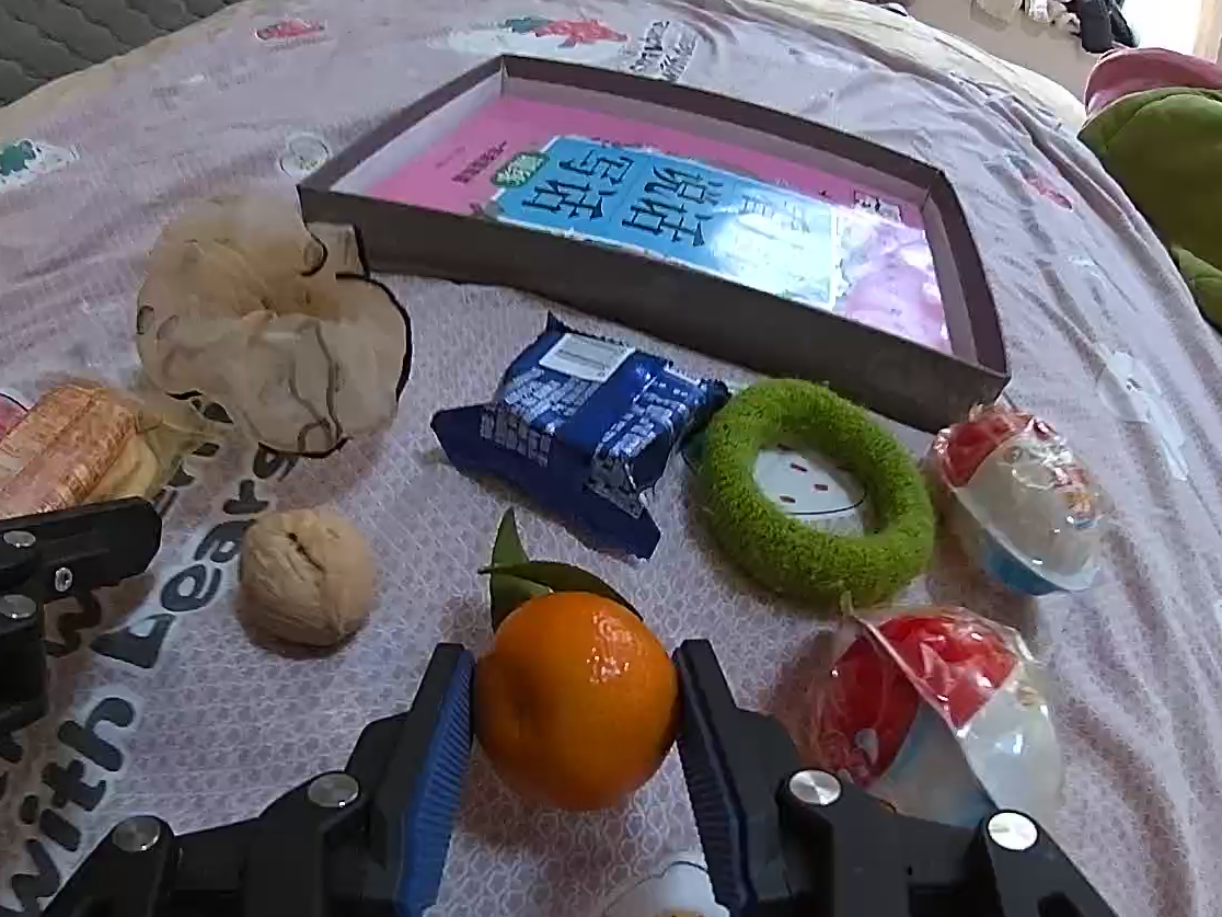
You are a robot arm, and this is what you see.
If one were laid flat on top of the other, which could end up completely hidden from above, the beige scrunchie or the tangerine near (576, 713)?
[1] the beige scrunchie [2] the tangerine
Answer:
[2]
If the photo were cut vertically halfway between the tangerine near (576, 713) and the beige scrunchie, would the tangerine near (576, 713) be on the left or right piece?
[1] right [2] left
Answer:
[1]
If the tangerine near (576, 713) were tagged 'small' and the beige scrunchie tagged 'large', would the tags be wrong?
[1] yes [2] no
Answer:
[2]
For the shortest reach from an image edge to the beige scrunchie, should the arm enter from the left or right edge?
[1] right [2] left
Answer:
[2]
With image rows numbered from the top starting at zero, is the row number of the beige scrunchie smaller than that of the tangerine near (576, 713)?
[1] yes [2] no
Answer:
[1]
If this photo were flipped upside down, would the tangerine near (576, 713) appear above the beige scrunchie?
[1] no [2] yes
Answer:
[2]
